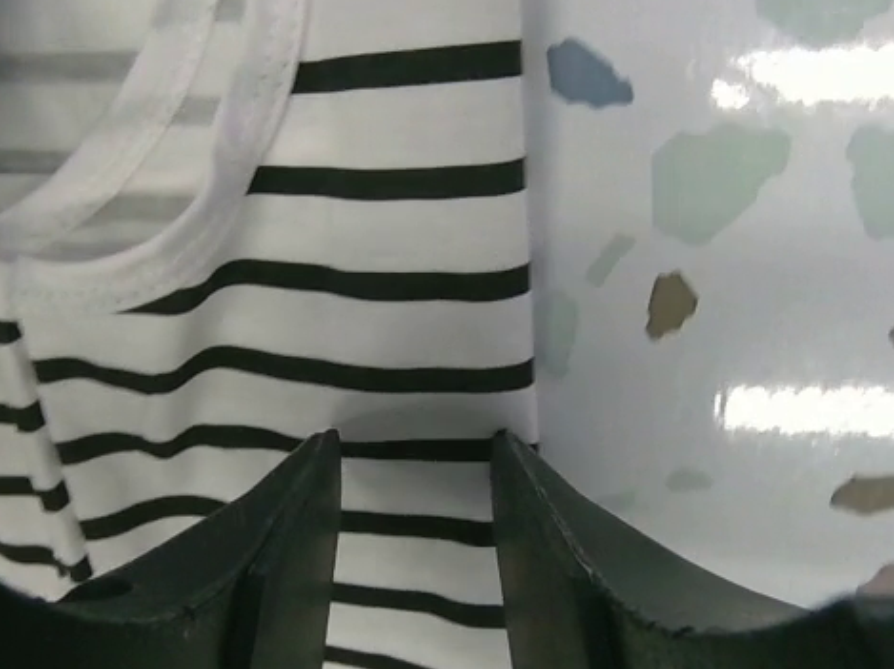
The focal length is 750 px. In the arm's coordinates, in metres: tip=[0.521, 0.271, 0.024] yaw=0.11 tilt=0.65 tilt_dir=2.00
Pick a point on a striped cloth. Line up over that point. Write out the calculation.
Striped cloth: at (166, 214)
Spot straight below the gripper: (418, 443)
Offset right in the image ≈ -0.050 m
Offset up in the image ≈ 0.046 m
Image right, in the arm's axes = (cos(yaw), sin(yaw)) = (cos(0.11), sin(0.11)) = (0.994, 0.110)
Image up, in the arm's axes = (-sin(yaw), cos(yaw)) = (-0.110, 0.994)
Move = offset right × image right + offset up × image up = -0.050 × (0.994, 0.110) + 0.046 × (-0.110, 0.994) = (-0.055, 0.040) m
New position = tip + move = (0.521, 0.271) + (-0.055, 0.040) = (0.466, 0.311) m
Length of the move = √((-0.055)² + 0.040²) = 0.068 m
Lined up to begin with (within 0.02 m)? 0.068 ≥ 0.02, so no
